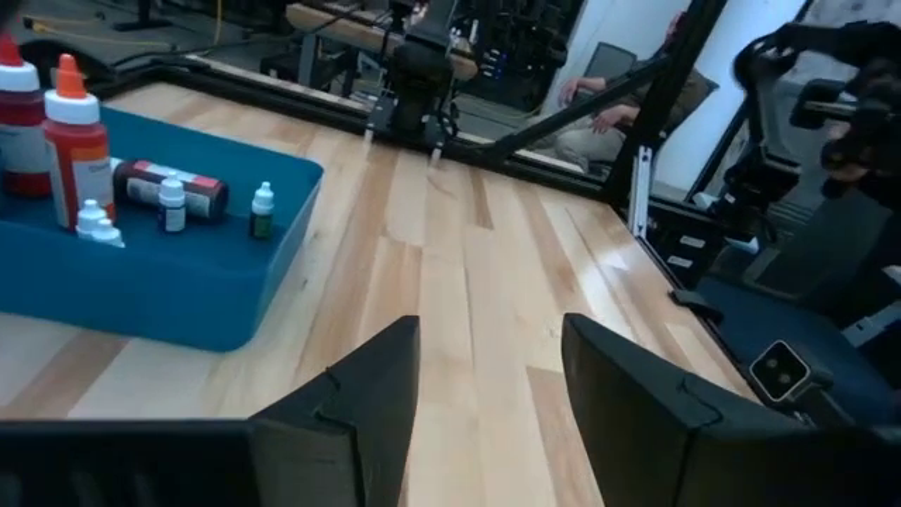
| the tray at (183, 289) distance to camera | 251 millimetres |
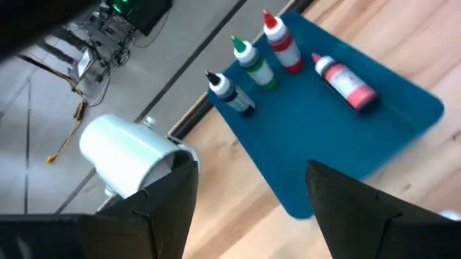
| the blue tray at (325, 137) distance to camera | 329 millimetres |
